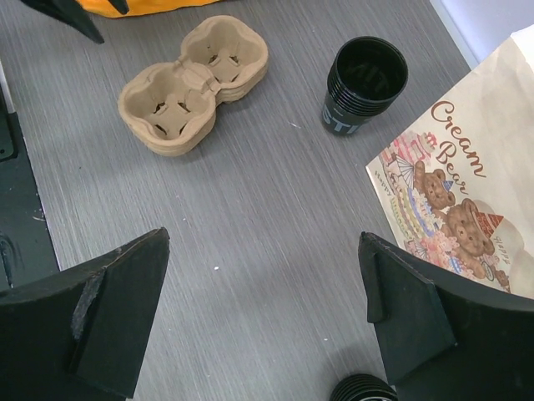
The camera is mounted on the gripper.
If the black cup slid straight toward the gripper, which way would it move across this image, right or left?
1. left
2. right
1.
Hit the black cup sideways toward the farthest side edge of the frame. Which way is that, left or right?
1. right
2. left
2.
